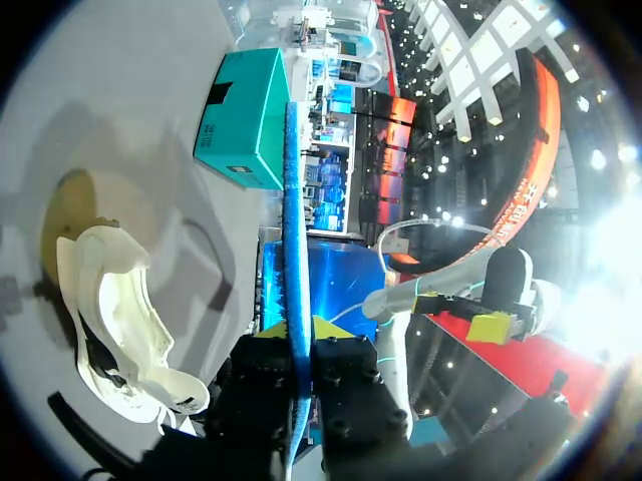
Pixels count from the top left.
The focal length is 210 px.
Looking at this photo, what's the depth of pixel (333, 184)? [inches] 274.6
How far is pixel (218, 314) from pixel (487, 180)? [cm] 568.6
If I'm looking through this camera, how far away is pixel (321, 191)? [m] 7.062
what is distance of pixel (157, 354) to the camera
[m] 0.166
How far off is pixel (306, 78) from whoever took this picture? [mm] 4306
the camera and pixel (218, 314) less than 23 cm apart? No
